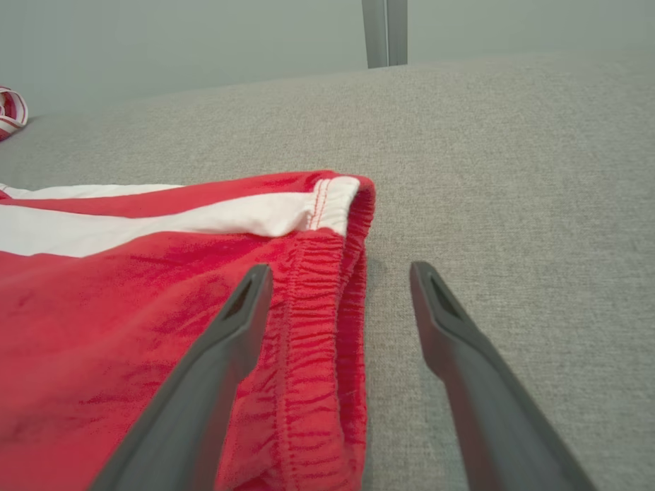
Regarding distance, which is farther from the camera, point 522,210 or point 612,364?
point 522,210

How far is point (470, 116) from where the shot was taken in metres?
0.25

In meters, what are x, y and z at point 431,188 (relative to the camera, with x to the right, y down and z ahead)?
(0.061, -0.033, 0.203)

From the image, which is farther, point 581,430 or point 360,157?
point 360,157

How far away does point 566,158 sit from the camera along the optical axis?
0.20 metres

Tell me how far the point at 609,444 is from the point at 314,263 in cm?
12.0

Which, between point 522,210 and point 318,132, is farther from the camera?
point 318,132

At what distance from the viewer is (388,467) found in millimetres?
123

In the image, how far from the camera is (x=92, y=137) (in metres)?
0.33

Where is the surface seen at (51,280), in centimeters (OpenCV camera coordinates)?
(-14.2, 1.8, 17.5)

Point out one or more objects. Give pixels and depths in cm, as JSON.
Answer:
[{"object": "shorts", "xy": [51, 311], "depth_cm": 17.0}]

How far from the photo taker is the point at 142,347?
0.14 meters

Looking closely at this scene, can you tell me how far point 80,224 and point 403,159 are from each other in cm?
20.6

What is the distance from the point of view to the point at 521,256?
16.5 cm

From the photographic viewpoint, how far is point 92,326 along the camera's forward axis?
162 millimetres

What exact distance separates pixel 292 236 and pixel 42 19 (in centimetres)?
83.3

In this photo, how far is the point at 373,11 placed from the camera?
22.37 inches

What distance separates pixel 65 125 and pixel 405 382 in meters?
0.44
